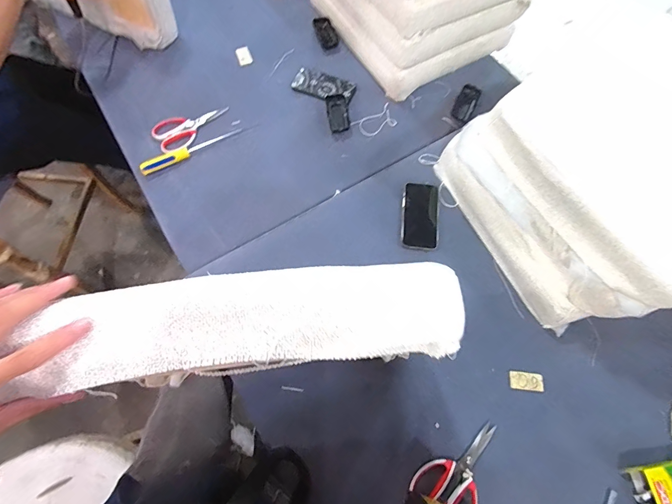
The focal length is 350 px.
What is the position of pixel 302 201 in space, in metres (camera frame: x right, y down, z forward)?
(-0.079, -0.119, 0.827)

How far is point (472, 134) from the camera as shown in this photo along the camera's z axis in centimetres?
70.8

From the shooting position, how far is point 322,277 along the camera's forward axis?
12.33 inches

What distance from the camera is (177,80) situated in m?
0.963

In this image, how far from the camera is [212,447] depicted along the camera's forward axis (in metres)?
0.598

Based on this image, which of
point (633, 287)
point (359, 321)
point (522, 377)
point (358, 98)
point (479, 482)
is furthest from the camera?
point (358, 98)

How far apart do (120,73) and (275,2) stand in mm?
515

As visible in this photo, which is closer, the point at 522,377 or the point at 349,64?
the point at 522,377

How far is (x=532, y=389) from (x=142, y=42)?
1281 mm

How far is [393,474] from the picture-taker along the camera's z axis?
0.624 m

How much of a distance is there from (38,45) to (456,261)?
214.2cm

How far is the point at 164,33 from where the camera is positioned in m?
0.993

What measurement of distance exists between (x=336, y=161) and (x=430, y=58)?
1.167ft

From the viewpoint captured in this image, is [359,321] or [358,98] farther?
[358,98]

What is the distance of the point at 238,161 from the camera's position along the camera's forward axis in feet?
2.848

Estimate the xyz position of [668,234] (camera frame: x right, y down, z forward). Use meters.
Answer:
(0.501, -0.026, 0.534)

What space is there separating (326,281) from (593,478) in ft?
2.204

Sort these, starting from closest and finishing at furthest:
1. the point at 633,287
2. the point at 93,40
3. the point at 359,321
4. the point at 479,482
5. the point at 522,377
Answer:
the point at 359,321
the point at 633,287
the point at 479,482
the point at 522,377
the point at 93,40

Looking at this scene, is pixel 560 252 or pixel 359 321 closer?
pixel 359 321

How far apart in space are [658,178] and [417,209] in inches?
16.15

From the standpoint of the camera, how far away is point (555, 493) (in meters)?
0.616

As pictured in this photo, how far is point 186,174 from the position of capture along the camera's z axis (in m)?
0.839

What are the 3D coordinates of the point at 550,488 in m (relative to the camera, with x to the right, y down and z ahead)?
(0.376, 0.415, 0.619)
